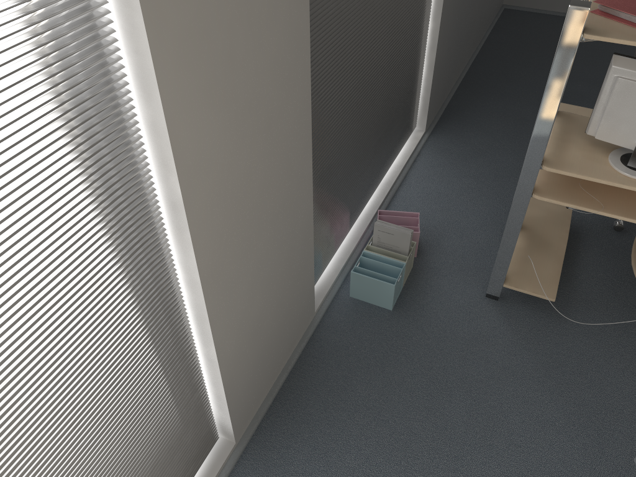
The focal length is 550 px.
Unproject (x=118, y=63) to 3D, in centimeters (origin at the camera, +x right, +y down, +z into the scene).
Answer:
(-44, -39, 123)

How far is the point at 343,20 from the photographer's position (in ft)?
7.65

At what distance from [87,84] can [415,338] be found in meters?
2.11

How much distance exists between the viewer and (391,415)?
2503mm

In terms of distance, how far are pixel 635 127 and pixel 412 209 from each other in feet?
4.88

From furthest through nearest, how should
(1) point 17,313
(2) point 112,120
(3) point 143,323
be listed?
(3) point 143,323, (2) point 112,120, (1) point 17,313

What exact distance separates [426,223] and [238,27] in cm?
225

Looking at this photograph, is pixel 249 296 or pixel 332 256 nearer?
pixel 249 296

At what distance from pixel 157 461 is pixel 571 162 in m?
2.07

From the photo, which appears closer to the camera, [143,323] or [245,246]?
[143,323]

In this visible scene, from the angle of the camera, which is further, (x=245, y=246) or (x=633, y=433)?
(x=633, y=433)

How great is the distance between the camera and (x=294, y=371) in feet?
8.80

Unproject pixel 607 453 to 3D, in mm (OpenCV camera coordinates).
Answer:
(1240, 920, 2362)

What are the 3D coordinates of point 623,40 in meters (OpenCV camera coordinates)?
(1.10, -0.71, 1.98)

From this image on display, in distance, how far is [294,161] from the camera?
209 cm

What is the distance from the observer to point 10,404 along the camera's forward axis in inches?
47.4

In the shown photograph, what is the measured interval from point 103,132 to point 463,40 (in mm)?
4063

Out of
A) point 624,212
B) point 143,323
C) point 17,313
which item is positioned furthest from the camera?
point 624,212

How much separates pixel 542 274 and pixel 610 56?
349 cm

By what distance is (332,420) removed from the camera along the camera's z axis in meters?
2.49

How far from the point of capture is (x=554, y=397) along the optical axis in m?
2.56

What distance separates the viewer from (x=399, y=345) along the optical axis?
280 centimetres

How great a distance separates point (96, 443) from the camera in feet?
5.04
